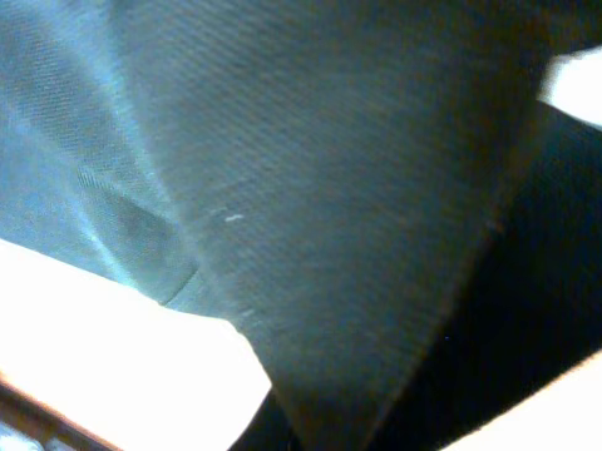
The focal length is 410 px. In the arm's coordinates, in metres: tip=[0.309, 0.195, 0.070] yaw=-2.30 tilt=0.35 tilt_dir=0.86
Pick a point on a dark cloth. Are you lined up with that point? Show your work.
Dark cloth: pixel (258, 155)
Going straight down, the gripper lands at: (384, 233)
Offset right in the image ≈ -0.017 m
Offset up in the image ≈ 0.048 m
Image right, in the arm's axes = (cos(yaw), sin(yaw)) = (cos(-2.30), sin(-2.30)) = (-0.666, -0.746)
Image up, in the arm's axes = (-sin(yaw), cos(yaw)) = (0.746, -0.666)
Move = offset right · image right + offset up · image up = -0.017 · (-0.666, -0.746) + 0.048 · (0.746, -0.666) = (0.047, -0.019) m
Goal = tip + move = (0.309, 0.195) + (0.047, -0.019) = (0.356, 0.176) m
Distance to move = √(0.047² + (-0.019)²) = 0.051 m
Lined up (within 0.02 m)? 0.051 ≥ 0.02, so no
